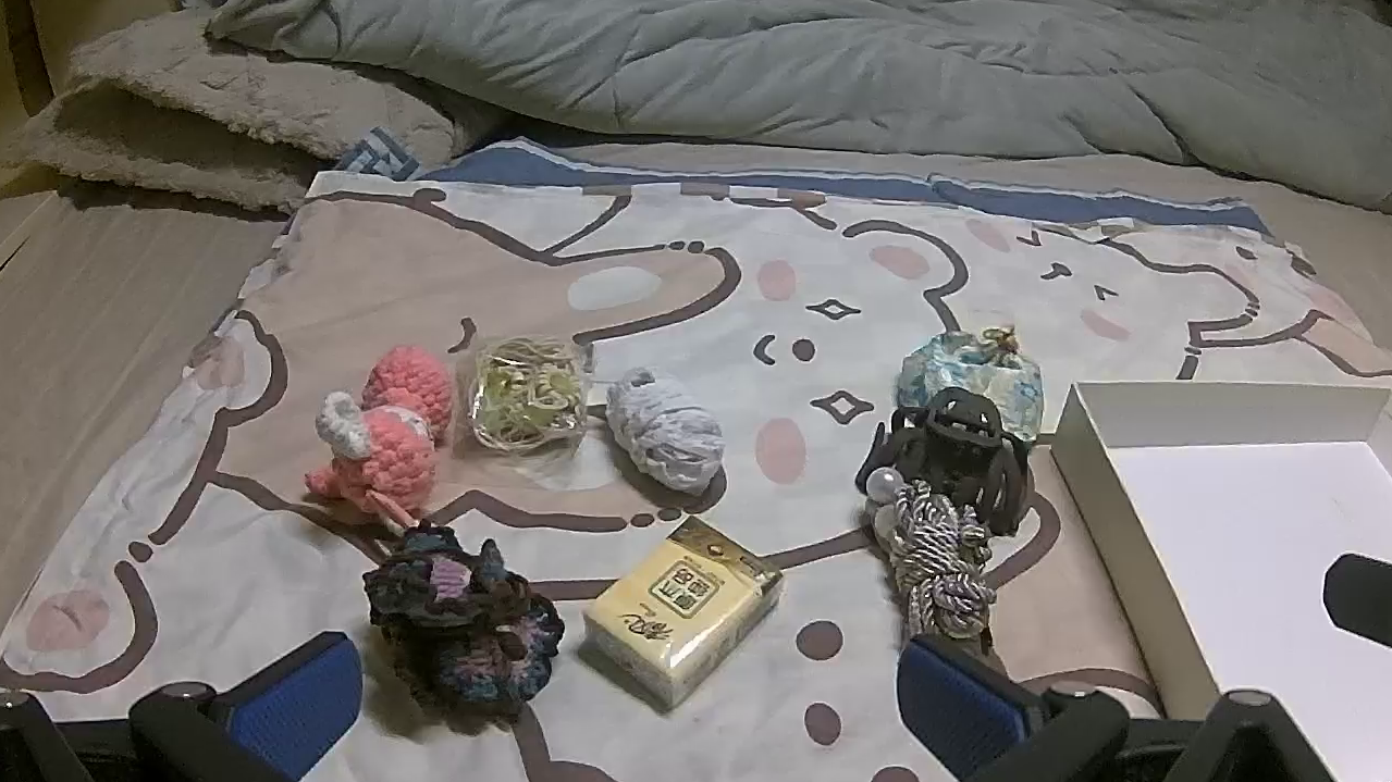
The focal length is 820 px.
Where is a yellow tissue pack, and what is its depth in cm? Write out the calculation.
Pixel: (684, 627)
Edges: (620, 670), (739, 545)
Size in pixels = sqrt((739 - 620)^2 + (670 - 545)^2) = 173 px
Physical size ≈ 7.7 cm
Distance from the camera = focal length * physical size / size in pixels = 820 * 7.7 / 173 = 36.5 cm
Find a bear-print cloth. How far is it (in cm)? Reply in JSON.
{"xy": [524, 268], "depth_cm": 59.5}
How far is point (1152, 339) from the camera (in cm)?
52.8
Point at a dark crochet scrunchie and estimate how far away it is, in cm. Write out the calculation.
Pixel: (464, 627)
Edges: (406, 676), (514, 572)
Size in pixels = sqrt((514 - 406)^2 + (676 - 572)^2) = 150 px
Physical size ≈ 6.2 cm
Distance from the camera = focal length * physical size / size in pixels = 820 * 6.2 / 150 = 33.9 cm
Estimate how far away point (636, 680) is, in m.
0.35
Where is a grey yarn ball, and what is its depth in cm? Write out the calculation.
Pixel: (667, 427)
Edges: (632, 463), (694, 399)
Size in pixels = sqrt((694 - 632)^2 + (463 - 399)^2) = 89 px
Physical size ≈ 4.6 cm
Distance from the camera = focal length * physical size / size in pixels = 820 * 4.6 / 89 = 42.4 cm
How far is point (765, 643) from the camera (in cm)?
35.7
